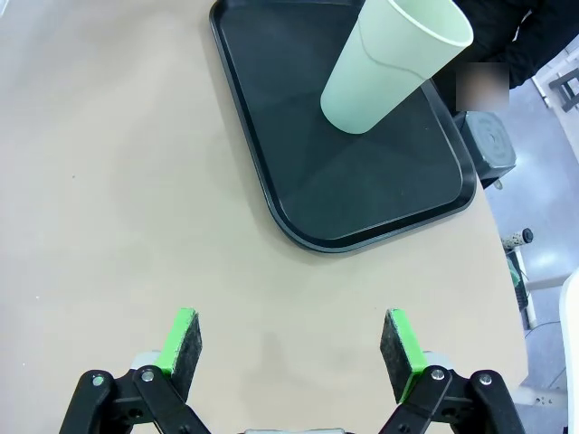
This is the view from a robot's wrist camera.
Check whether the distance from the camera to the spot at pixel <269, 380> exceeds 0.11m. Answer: Yes.
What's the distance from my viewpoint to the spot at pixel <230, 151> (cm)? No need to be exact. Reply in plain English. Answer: From where the picture was taken, the spot at pixel <230, 151> is about 30cm away.
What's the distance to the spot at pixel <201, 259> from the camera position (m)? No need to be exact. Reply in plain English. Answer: The spot at pixel <201, 259> sits 0.27m from the camera.
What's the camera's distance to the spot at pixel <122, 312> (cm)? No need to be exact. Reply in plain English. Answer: The range from the camera to the spot at pixel <122, 312> is 24cm.
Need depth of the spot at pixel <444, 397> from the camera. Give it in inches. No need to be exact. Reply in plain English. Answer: From where the picture was taken, the spot at pixel <444, 397> is about 3in away.
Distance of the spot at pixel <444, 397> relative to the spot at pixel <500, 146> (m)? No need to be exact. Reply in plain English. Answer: Going straight from the spot at pixel <500, 146> to the spot at pixel <444, 397> covers 1.30m.
